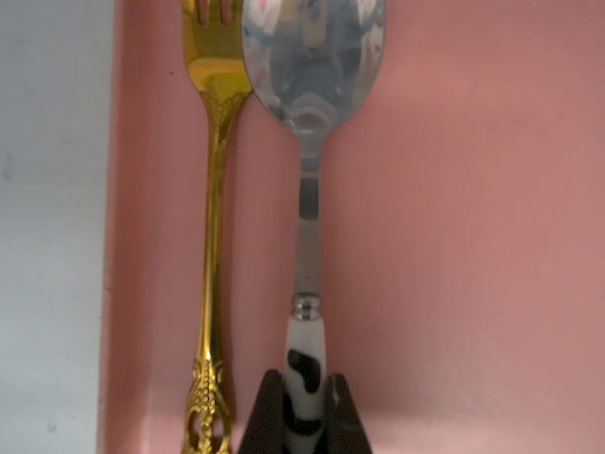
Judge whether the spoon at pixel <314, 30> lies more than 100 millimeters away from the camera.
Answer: Nope
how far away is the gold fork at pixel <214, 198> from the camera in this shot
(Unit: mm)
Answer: Around 100 millimeters
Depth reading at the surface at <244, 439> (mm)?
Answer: Around 74 millimeters
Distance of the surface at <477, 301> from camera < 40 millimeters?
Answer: Nope
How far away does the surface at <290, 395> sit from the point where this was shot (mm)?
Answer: Around 82 millimeters
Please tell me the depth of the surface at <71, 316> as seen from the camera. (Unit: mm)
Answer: Around 113 millimeters
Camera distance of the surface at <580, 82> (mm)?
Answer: Around 89 millimeters
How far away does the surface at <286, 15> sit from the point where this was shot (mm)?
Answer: Around 80 millimeters
